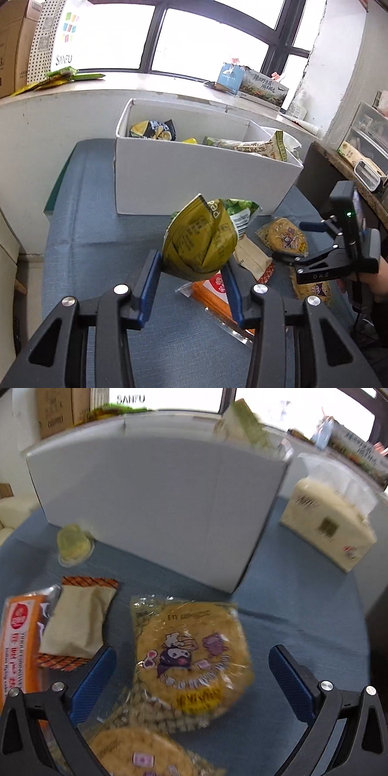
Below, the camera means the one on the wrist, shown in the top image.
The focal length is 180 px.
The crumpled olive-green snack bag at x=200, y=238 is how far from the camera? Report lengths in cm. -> Maybe 9 centimetres.
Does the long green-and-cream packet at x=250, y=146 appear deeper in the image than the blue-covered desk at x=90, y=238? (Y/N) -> Y
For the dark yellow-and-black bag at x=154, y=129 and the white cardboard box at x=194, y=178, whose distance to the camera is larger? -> I think the dark yellow-and-black bag.
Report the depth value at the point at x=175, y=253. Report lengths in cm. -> That's 9 centimetres.
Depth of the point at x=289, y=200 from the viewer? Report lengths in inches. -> It's about 16 inches away.
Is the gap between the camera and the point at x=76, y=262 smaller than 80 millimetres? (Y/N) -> N
